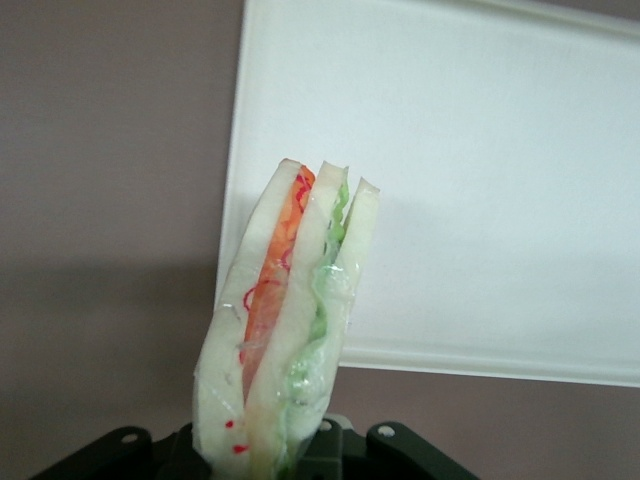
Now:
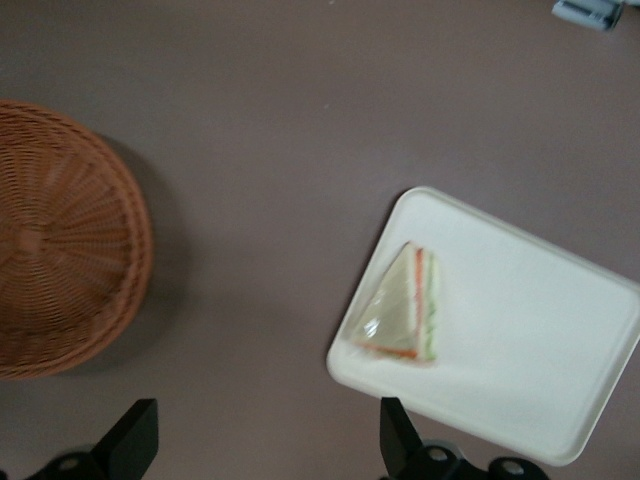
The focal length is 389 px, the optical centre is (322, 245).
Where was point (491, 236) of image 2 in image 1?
[432, 33]
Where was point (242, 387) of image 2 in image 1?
[77, 412]
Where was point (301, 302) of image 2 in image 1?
[134, 235]
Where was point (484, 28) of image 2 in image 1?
out of view
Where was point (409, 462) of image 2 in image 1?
on the gripper
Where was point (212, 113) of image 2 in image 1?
out of view
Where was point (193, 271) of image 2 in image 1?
out of view
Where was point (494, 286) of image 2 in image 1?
[462, 118]
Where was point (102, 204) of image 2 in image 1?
out of view
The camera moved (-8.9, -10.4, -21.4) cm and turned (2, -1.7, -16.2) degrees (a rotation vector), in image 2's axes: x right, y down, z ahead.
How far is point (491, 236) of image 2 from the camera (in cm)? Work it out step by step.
Match in image 1: (432, 33)
Lens distortion: small
Corrected for the turn = (432, 33) rotated by (-2, 1.7, 16.2) degrees = (495, 88)
Parallax in y = 88 - 236 = -148 px
Pixels from centre = 88 - 245 = -157 px
Depth = (focal length * move down - pixels from centre * move ahead) / parallax = (389 * (-10.4) - (-157) * (-21.4)) / (-148) = (-4045.6 - 3359.8) / (-148) = -7405.4 / (-148) = 50.0 cm
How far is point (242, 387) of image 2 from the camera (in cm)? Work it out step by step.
Match in image 1: (77, 412)
Lens distortion: small
Corrected for the turn = (77, 412) rotated by (-2, 1.7, 16.2) degrees = (52, 351)
Parallax in x = 52 - 242 = -190 px
Pixels from centre = 52 - 322 = -270 px
Depth = (focal length * move right - pixels from centre * move ahead) / parallax = (389 * (-8.9) - (-270) * (-21.4)) / (-190) = (-3462.1 - 5778) / (-190) = -9240.1 / (-190) = 48.6 cm
